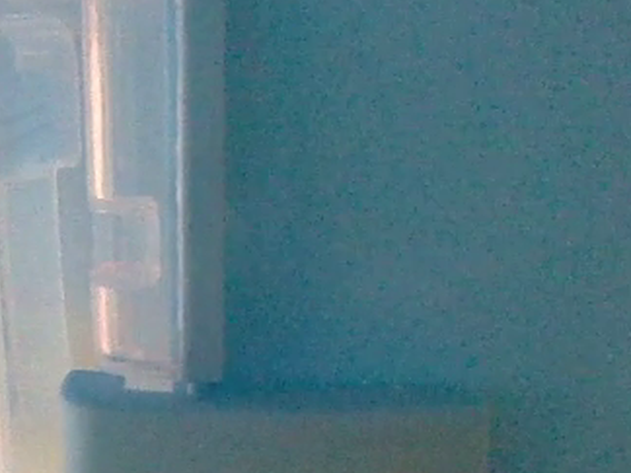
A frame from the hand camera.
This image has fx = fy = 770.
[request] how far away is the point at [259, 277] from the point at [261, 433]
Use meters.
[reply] 0.017 m
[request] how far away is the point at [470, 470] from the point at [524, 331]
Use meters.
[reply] 0.016 m
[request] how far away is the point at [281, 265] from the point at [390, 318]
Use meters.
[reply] 0.013 m
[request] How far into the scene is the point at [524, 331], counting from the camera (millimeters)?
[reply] 87 mm
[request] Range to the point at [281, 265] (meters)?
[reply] 0.083 m
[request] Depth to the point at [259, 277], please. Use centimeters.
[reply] 8.3 cm
